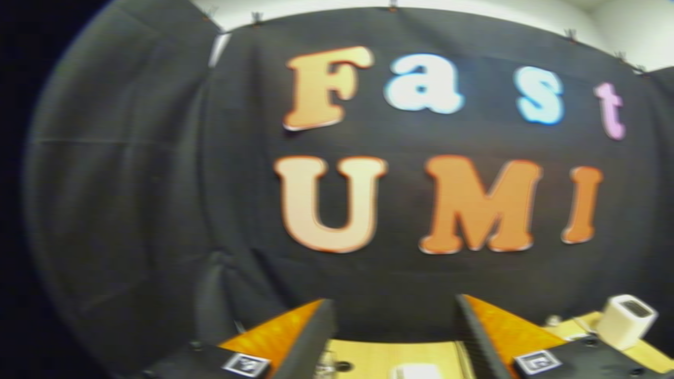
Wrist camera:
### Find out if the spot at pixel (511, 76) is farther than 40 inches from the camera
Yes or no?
no

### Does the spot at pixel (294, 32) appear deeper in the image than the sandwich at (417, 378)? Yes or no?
yes

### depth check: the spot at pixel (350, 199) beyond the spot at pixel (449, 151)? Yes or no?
yes

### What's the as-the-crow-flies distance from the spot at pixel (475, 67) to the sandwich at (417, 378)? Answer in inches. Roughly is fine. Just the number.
38

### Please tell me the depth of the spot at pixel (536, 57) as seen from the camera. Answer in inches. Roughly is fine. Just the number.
18

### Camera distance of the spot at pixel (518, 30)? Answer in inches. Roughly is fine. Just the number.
18

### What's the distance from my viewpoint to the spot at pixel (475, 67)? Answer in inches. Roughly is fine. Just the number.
20

